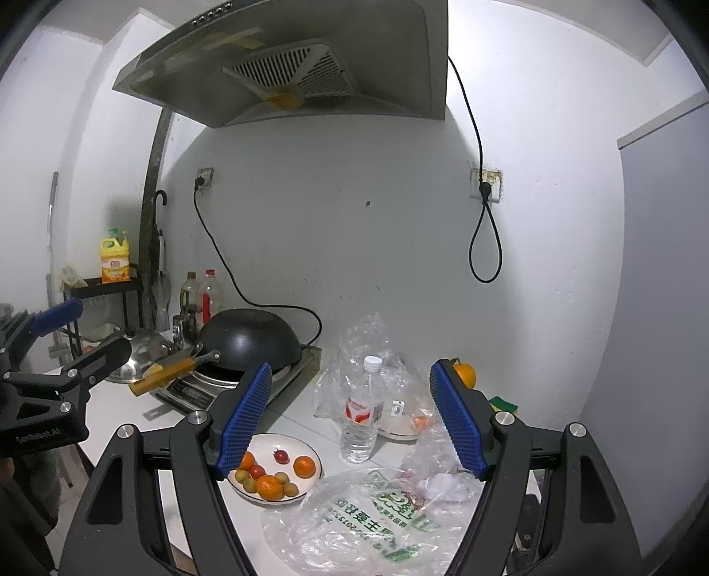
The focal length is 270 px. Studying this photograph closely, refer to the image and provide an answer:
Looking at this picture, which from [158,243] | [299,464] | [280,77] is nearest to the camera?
[299,464]

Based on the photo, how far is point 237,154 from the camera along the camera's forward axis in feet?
2.833

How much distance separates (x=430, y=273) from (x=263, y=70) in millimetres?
735

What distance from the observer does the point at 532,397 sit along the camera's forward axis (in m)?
0.682

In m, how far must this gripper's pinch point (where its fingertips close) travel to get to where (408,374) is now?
0.482

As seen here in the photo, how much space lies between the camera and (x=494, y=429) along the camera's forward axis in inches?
2.80

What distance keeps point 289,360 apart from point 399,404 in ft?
0.992

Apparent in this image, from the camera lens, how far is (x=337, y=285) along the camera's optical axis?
0.816 metres

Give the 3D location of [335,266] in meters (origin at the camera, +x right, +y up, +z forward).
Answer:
(-0.046, 0.067, 0.811)

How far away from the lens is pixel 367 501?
0.366m

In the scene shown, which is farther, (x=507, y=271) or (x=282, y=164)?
(x=282, y=164)

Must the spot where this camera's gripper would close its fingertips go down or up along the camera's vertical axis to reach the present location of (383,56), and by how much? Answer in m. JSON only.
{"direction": "up", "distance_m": 0.546}

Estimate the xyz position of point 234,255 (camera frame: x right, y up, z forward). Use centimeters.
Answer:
(-41.7, 11.9, 90.8)

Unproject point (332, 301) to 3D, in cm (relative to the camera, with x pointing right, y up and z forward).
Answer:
(-5.6, -3.8, 82.8)

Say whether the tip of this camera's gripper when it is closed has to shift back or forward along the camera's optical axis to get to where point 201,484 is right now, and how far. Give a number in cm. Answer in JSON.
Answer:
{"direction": "back", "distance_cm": 8.0}

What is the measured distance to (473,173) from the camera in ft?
2.185

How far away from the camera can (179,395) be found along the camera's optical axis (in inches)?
18.77

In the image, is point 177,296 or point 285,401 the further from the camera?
point 177,296

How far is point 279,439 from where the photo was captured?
1.554 feet

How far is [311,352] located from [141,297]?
0.840 m

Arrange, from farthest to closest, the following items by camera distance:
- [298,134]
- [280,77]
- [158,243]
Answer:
[158,243]
[298,134]
[280,77]

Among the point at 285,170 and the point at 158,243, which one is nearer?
the point at 285,170

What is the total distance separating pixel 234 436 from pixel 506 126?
2.981 feet

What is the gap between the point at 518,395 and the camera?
0.696m

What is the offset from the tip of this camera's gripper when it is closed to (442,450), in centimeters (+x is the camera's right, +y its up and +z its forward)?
(15.4, -23.8, 25.9)

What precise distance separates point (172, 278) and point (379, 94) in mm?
1082

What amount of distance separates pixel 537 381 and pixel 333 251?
764 millimetres
